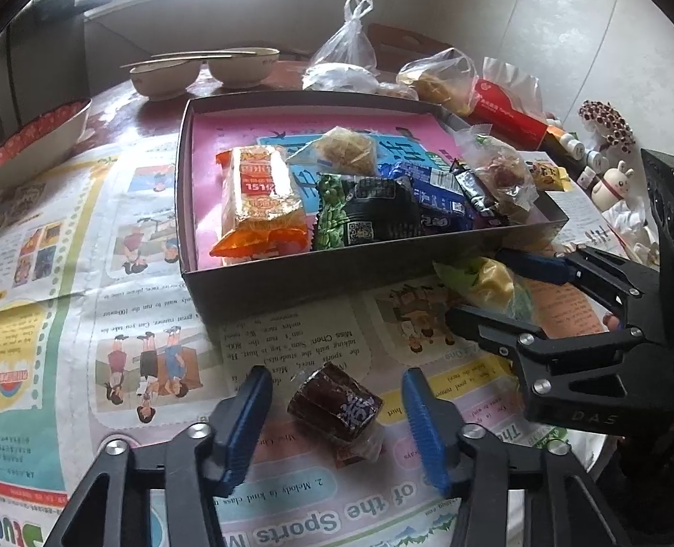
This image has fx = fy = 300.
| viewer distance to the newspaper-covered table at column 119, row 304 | 128 mm |
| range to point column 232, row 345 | 130 mm |
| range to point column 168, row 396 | 106 mm |
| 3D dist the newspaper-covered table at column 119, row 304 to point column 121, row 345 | 26 mm |
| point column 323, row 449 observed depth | 107 mm |
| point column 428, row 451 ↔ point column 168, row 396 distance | 106 mm |
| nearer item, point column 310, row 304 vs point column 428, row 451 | point column 428, row 451 |
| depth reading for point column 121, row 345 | 115 mm |
